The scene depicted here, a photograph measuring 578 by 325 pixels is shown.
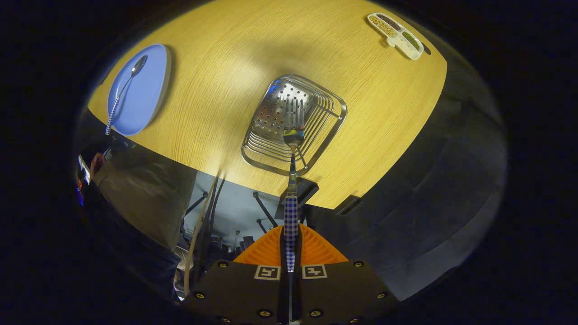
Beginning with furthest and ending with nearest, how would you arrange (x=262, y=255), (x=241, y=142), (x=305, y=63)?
1. (x=241, y=142)
2. (x=305, y=63)
3. (x=262, y=255)

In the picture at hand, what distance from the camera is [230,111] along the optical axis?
0.547ft

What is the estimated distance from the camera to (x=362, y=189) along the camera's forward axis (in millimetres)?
319

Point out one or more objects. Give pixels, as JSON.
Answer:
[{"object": "checked-handled steel fork", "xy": [292, 180]}, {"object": "perforated wire cutlery holder", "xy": [269, 115]}]

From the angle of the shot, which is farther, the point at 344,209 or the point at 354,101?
the point at 344,209

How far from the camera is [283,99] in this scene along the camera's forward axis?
0.17 meters

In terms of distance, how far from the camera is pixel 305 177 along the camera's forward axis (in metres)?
0.26

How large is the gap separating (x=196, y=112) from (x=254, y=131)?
93 millimetres

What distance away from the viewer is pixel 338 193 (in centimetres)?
30.9

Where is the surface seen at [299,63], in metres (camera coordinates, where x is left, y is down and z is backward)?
(-0.008, -0.147, -0.139)

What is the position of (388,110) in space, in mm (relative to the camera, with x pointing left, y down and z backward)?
(-167, -109, -197)

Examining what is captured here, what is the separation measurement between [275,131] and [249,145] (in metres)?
0.04

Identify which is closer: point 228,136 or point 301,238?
point 301,238

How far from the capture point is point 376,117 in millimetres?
203

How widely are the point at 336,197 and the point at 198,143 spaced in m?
0.30

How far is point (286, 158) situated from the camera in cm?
23.2

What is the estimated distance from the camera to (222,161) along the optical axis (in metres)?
0.21

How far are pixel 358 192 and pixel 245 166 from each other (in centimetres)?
26.5
